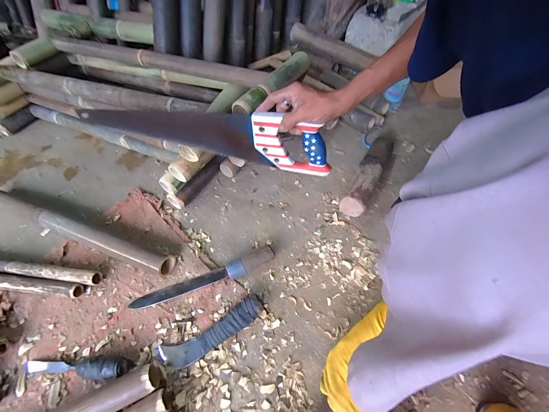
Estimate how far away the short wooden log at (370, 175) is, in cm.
66.2
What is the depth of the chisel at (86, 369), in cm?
45.5
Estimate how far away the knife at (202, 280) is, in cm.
54.6
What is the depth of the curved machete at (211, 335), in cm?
48.2
